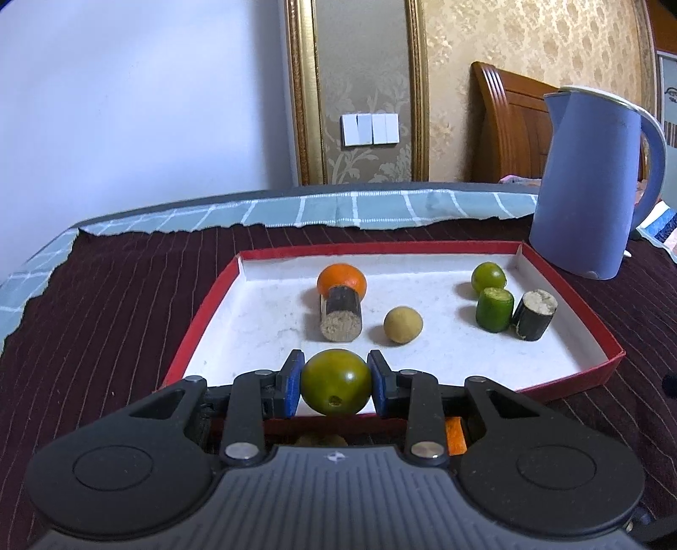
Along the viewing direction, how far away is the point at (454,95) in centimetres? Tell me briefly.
89.7 cm, roughly.
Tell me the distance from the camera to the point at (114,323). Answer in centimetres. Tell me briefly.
Estimated at 28.1 cm.
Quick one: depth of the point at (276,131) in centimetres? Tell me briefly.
About 84.5 cm from the camera.
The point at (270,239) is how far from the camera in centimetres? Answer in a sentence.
Its depth is about 42.6 cm.
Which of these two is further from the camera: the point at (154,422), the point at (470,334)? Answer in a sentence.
The point at (470,334) lies farther out.
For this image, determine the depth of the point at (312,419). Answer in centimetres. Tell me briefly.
Depth: 16.1 cm.
